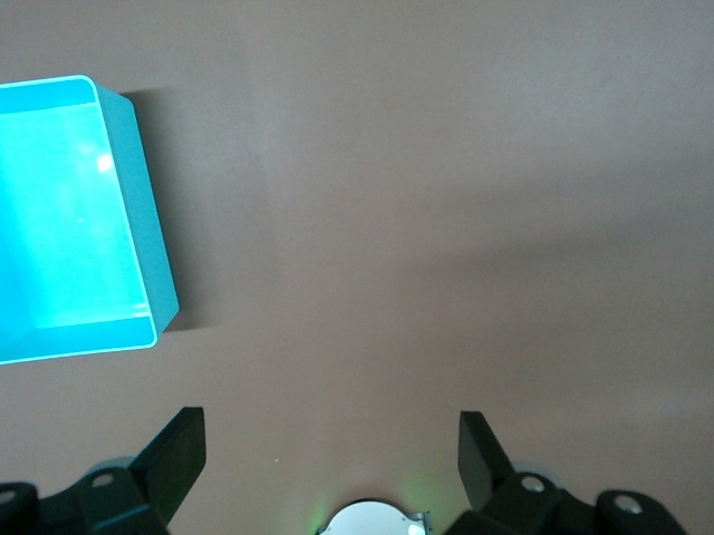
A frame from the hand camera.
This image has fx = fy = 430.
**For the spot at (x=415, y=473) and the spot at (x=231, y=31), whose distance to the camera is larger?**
The spot at (x=415, y=473).

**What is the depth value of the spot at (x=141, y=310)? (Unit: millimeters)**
About 639mm.

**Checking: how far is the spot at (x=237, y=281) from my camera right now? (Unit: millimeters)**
About 630mm.

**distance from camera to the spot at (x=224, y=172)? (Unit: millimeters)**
About 591mm.

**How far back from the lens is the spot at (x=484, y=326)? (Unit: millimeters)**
About 653mm.

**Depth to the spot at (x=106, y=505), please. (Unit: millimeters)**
About 97mm.

